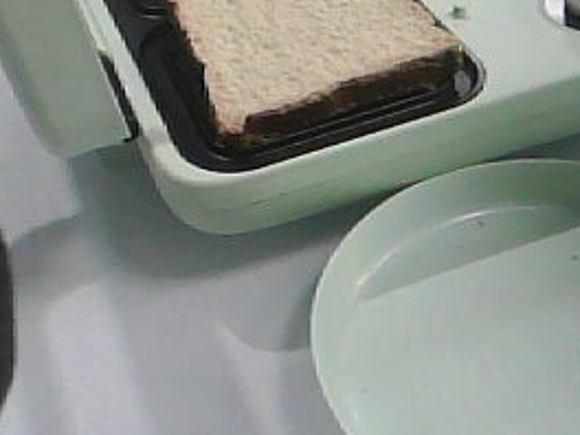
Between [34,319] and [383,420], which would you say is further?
[34,319]

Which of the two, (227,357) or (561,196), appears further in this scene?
(561,196)

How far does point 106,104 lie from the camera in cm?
37.3

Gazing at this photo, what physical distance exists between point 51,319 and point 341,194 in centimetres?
12.8

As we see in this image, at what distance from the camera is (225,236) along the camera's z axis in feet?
1.560

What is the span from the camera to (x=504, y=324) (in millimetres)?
422

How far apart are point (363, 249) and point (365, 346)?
0.042 metres

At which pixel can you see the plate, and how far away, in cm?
(523, 337), 41.7 cm

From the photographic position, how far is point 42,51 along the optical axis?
0.349 m

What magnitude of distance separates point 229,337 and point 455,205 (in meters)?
0.110

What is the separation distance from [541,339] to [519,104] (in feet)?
0.321

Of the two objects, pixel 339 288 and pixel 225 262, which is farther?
pixel 225 262

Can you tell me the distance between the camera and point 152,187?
50.6 cm

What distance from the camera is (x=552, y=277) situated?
43.8 centimetres

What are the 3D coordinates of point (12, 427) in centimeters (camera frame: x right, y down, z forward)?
(-10.2, 7.6, 41.5)

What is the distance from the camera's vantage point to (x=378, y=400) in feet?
1.314

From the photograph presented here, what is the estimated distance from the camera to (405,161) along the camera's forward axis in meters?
0.445

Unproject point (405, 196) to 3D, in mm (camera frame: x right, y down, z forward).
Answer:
(48, -9, 452)
